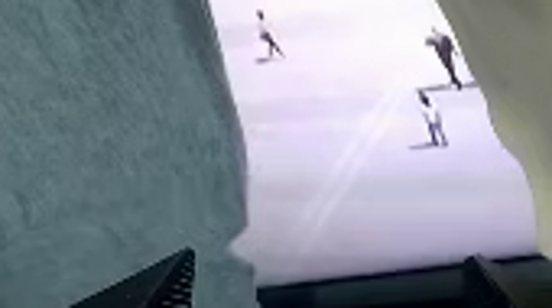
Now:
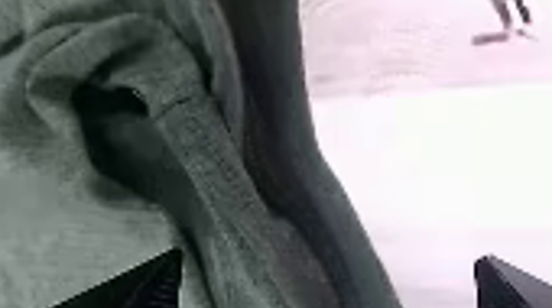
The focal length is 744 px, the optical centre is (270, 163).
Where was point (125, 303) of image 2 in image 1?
on the gripper
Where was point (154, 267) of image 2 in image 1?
on the gripper
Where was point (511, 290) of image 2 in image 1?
on the gripper
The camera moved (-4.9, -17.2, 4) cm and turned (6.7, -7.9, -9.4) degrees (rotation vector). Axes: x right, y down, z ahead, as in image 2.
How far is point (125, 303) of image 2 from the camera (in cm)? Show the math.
Same point in image 1: it moves with the camera, so can't triangulate
Estimated depth ≈ 13.4 cm
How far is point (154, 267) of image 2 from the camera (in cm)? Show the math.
Same point in image 1: it moves with the camera, so can't triangulate
Estimated depth ≈ 15.3 cm
